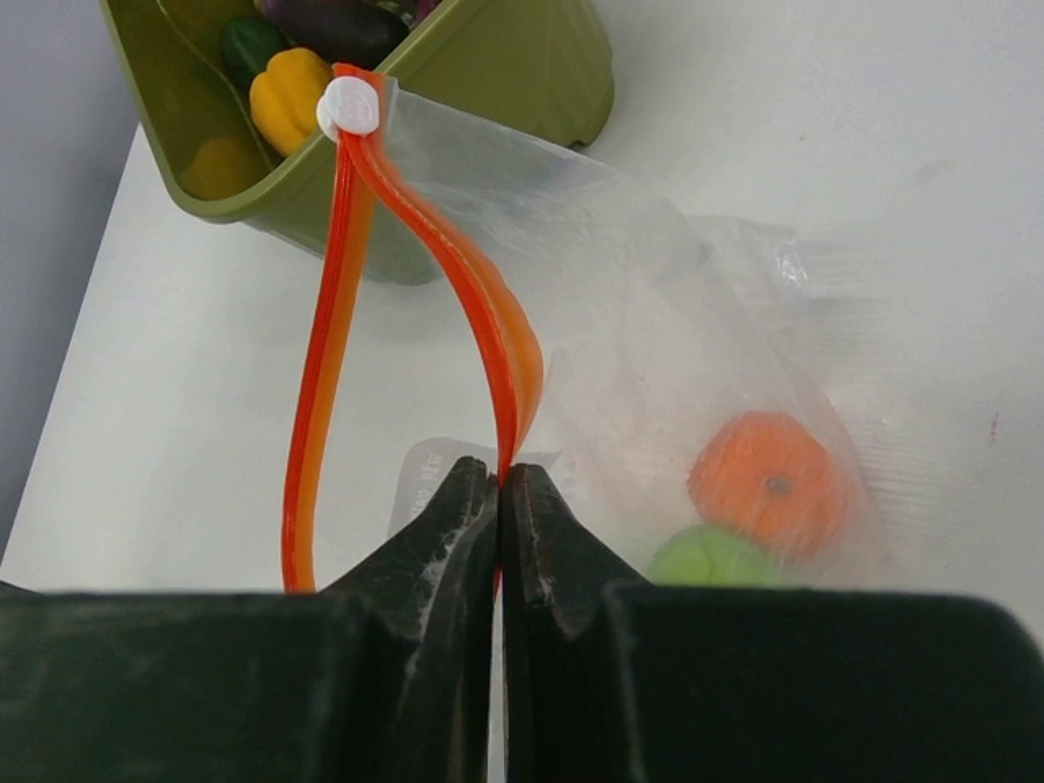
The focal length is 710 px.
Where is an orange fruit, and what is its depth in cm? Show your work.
Pixel: (769, 490)
Edge pixels: (716, 435), (824, 544)
Size in the image = sqrt((824 - 716)^2 + (544 - 435)^2) = 153 px
Real size ≈ 7.4 cm
Depth = focal length * real size / size in the image = 710 * 7.4 / 153 = 34.3 cm
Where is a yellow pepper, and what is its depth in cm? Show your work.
Pixel: (289, 85)
Edge pixels: (262, 132), (320, 58)
Size in the image = sqrt((320 - 262)^2 + (132 - 58)^2) = 94 px
Real size ≈ 7.1 cm
Depth = focal length * real size / size in the image = 710 * 7.1 / 94 = 53.6 cm
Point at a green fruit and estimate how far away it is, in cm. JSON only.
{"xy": [707, 558], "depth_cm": 34.0}
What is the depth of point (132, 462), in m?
0.629
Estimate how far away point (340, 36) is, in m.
0.532
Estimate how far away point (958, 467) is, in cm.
33.0
